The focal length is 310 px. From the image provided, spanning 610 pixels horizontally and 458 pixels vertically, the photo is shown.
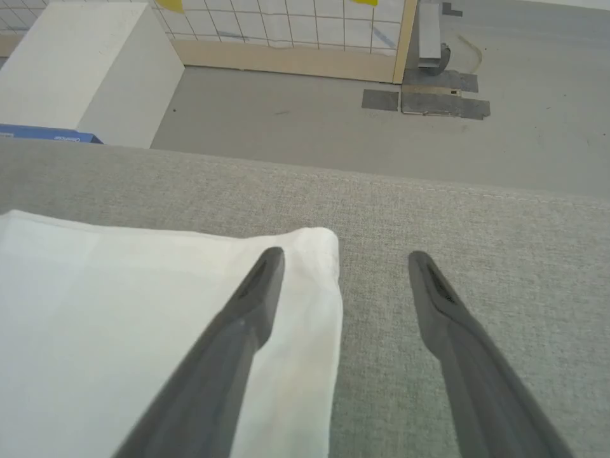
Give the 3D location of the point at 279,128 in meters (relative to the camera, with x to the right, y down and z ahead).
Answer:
(-0.048, -0.198, 0.621)

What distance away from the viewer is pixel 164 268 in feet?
0.464

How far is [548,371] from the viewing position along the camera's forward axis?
0.356ft

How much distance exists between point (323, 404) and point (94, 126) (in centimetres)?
57.9

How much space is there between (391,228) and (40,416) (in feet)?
0.523

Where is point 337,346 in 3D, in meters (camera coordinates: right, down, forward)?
(0.012, 0.044, 0.117)

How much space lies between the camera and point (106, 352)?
0.421 feet

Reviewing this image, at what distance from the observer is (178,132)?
0.651 m

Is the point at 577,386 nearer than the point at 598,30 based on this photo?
Yes

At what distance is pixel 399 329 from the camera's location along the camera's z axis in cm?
12.1

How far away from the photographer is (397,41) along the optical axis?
53.7 centimetres

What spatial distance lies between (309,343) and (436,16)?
2.307ft

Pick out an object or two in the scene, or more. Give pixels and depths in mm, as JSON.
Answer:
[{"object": "white box", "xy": [66, 70], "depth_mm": 538}, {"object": "grey floor", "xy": [320, 121], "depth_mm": 614}]

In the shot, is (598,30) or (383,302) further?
(598,30)

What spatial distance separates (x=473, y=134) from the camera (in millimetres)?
560

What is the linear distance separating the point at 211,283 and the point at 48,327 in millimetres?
69

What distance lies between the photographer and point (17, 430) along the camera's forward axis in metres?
0.120

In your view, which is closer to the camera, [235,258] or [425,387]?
[425,387]
